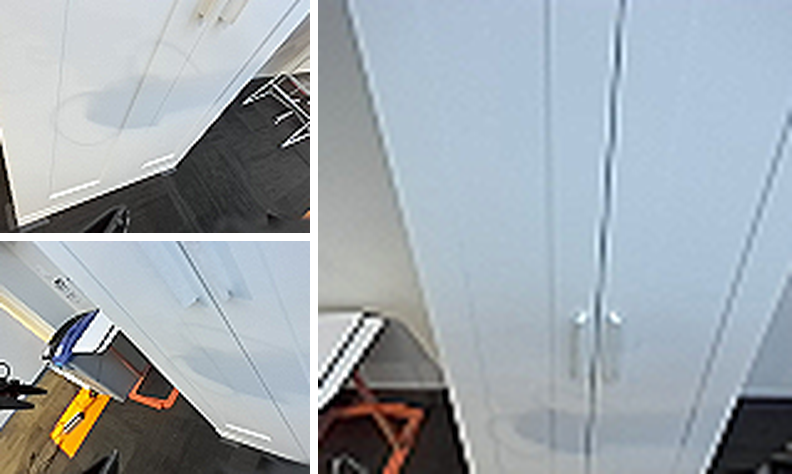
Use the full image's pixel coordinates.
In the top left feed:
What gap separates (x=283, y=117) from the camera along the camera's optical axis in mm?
2079

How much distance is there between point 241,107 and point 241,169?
0.67 metres

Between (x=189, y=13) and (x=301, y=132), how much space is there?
6.697 ft

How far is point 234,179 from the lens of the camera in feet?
4.56

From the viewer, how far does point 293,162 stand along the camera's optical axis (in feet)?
5.59

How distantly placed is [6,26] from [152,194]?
100.0 cm

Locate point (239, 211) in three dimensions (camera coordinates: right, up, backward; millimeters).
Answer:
(480, -544, -1250)

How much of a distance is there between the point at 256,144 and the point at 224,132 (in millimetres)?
280

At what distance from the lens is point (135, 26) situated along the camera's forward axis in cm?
40.5

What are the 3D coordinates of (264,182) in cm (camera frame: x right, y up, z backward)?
(72.3, -43.6, -146.1)

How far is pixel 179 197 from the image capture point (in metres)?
1.18

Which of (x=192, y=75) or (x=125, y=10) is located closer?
(x=125, y=10)

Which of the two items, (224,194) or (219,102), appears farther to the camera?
(224,194)

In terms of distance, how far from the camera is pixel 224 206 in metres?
1.24

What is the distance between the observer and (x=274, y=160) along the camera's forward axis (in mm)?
1644

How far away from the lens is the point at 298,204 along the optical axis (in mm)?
1433

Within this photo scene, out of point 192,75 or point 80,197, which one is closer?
point 192,75
